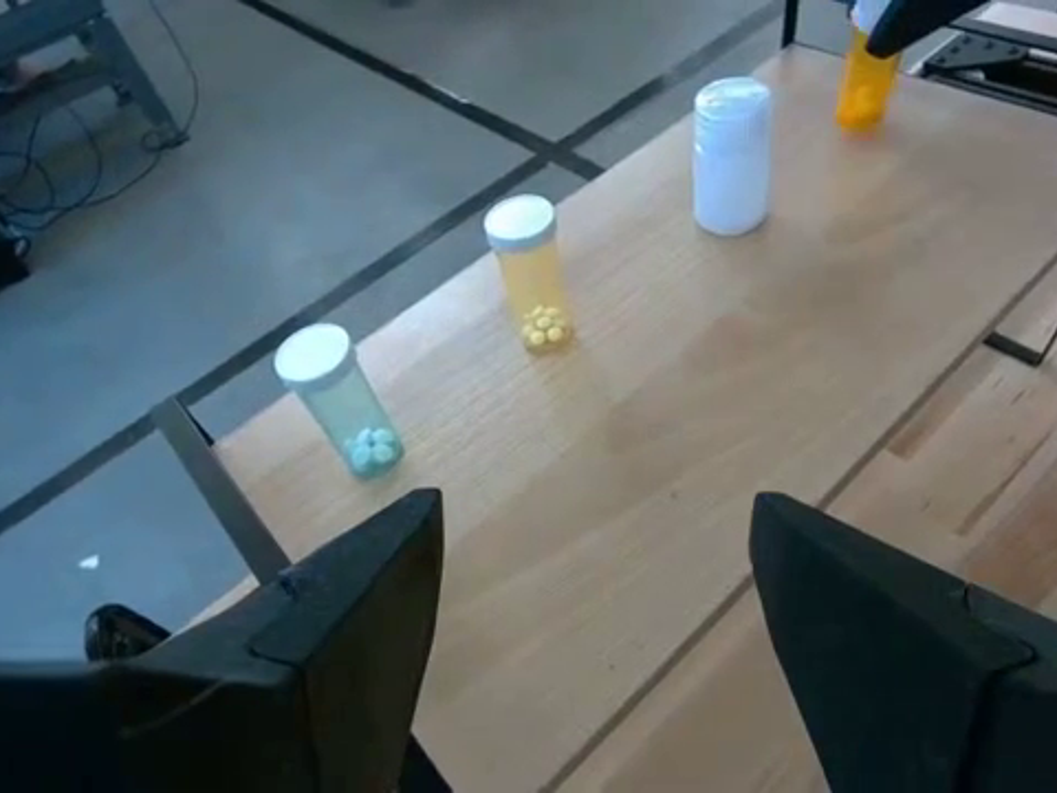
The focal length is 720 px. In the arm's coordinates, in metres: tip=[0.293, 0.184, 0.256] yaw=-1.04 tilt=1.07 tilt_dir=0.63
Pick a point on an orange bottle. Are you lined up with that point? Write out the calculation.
Orange bottle: at (866, 80)
Going straight down, the gripper lands at: (658, 751)
Gap right in the picture: about 0.132 m
Gap up in the picture: about 0.286 m
Picture right, in the arm's axes = (cos(yaw), sin(yaw)) = (cos(-1.04), sin(-1.04)) = (0.506, -0.862)
Picture up, in the arm's axes = (-sin(yaw), cos(yaw)) = (0.862, 0.506)
Move = gap right * picture right + gap up * picture up = 0.132 * (0.506, -0.862) + 0.286 * (0.862, 0.506) = (0.313, 0.031) m
Goal = tip + move = (0.293, 0.184) + (0.313, 0.031) = (0.606, 0.215) m
Distance to move = sqrt(0.313^2 + 0.031^2) = 0.315 m
Lined up (within 0.02 m)? 0.315 >= 0.02, so no
